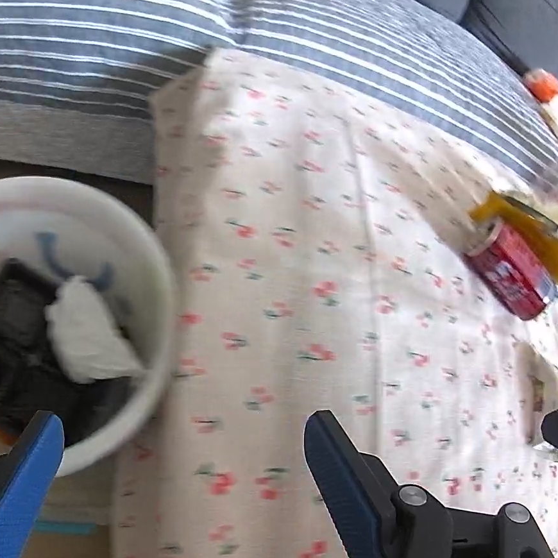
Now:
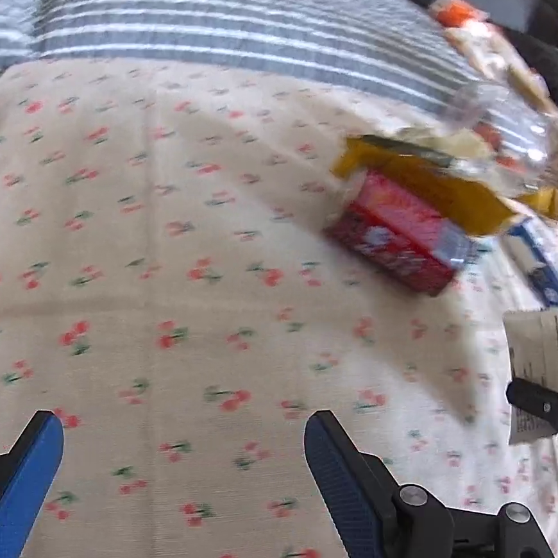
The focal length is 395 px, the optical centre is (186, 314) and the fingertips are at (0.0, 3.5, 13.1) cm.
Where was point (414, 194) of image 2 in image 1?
[528, 244]
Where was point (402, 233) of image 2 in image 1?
[519, 270]
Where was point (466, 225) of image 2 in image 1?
[555, 274]
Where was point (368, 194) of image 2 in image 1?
[503, 237]
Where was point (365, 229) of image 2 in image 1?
[498, 262]
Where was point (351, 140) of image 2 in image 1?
[491, 194]
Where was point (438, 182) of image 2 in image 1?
[543, 239]
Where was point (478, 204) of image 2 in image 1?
out of view
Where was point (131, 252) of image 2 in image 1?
[356, 238]
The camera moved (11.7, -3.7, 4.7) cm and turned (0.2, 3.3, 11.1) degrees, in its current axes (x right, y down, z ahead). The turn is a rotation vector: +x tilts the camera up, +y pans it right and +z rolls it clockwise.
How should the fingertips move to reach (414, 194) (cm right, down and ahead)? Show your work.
In image 1: (528, 244)
Lens distortion: too large to triangulate
Estimated depth ≈ 20.0 cm
Right of the camera ≈ 13.6 cm
Down from the camera ≈ -7.2 cm
Offset = (right, down, depth) − fingertips = (13.6, -7.2, 20.0) − (0.0, 3.5, 13.1) = (13.6, -10.7, 6.9) cm
Would closing now pinch that exact spot? no
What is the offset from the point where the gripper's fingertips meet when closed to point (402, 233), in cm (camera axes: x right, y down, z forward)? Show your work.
In image 1: (519, 270)
Lens distortion: too large to triangulate
Estimated depth ≈ 19.7 cm
Right of the camera ≈ 12.2 cm
Down from the camera ≈ -4.6 cm
Offset = (right, down, depth) − fingertips = (12.2, -4.6, 19.7) − (0.0, 3.5, 13.1) = (12.2, -8.1, 6.6) cm
Would closing now pinch that exact spot? no
